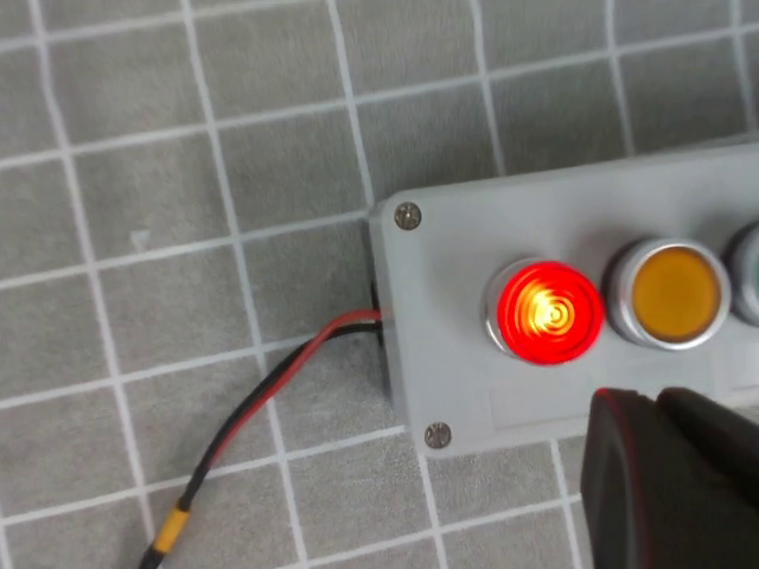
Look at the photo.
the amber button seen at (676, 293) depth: 18 centimeters
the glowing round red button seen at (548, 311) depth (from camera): 17 centimeters
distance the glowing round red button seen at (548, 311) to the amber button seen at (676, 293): 3 centimeters
